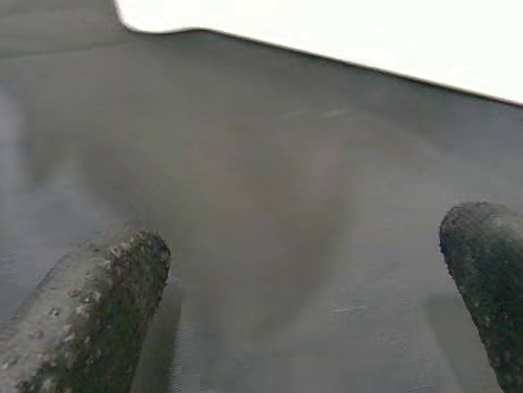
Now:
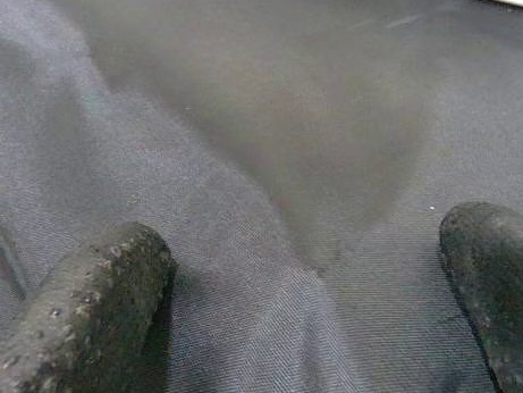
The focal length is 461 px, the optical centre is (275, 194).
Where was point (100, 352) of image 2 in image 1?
on the gripper
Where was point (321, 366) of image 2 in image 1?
out of view
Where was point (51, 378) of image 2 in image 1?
on the gripper
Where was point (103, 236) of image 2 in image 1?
on the gripper
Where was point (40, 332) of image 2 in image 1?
on the gripper
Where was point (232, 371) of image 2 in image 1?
out of view
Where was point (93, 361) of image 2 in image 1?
on the gripper
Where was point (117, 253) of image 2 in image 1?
on the gripper
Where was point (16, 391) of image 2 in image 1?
on the gripper
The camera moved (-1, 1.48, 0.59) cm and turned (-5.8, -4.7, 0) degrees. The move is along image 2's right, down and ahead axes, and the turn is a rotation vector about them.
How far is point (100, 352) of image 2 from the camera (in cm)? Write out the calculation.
Match in image 1: it moves with the camera, so can't triangulate
Estimated depth ~ 6.8 cm
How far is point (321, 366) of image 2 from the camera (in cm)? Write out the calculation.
Match in image 1: out of view, so can't triangulate
Estimated depth ~ 9.2 cm
